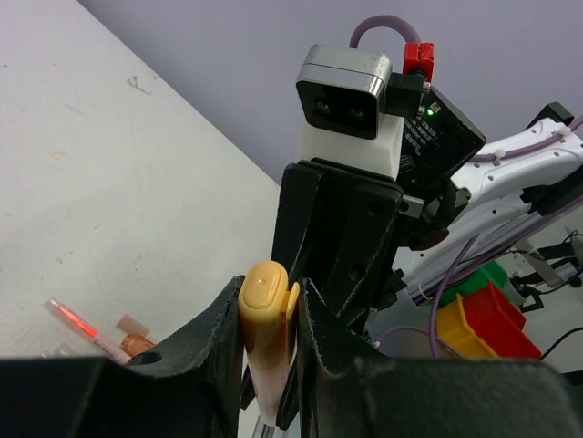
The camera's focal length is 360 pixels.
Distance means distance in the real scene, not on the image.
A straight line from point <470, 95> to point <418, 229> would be 19.6 inches long.
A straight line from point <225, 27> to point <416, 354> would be 30.2 inches long.
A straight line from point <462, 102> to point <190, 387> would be 29.5 inches long.
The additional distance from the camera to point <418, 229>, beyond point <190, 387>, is 9.7 inches.
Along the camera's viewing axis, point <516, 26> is 23.9 inches out.
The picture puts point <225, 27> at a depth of 27.8 inches.
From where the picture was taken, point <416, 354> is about 28.6 inches away.
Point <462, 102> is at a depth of 26.7 inches.
